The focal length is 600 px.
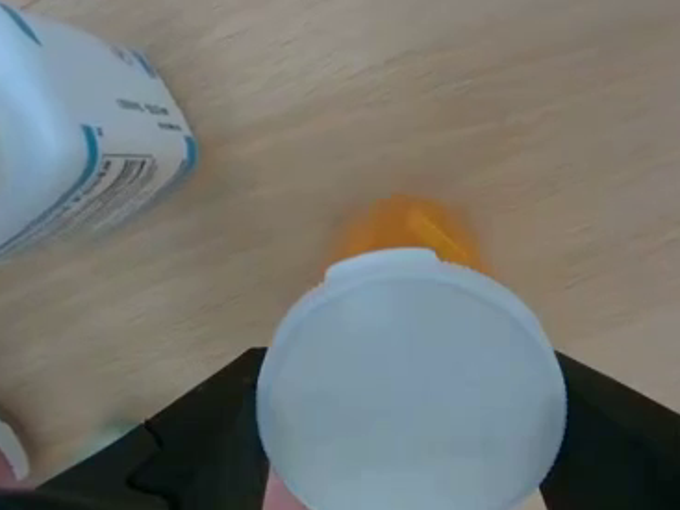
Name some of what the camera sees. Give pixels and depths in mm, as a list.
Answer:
- white cap (410, 418): 83 mm
- orange medicine bottle (401, 227): 144 mm

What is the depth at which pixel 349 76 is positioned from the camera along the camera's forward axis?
15.0cm

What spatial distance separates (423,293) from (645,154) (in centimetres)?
9.3

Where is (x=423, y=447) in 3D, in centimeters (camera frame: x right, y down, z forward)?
(1.2, 2.7, 8.4)

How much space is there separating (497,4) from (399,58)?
1.02 inches

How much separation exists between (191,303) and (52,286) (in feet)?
0.137

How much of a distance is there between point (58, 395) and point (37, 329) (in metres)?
0.021

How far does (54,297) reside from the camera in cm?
17.1

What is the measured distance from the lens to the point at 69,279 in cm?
16.9

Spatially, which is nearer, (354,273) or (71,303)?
(354,273)

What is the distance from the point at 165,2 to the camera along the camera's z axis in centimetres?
15.4

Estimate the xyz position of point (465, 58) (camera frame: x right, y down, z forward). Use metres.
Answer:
(0.030, -0.047, 0.146)

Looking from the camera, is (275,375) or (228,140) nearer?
(275,375)

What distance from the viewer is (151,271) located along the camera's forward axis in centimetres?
16.6

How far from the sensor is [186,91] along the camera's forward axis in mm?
157

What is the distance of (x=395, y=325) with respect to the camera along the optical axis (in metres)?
0.081

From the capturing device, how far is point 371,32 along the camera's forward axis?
0.148 meters

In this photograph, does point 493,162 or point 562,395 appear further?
point 493,162
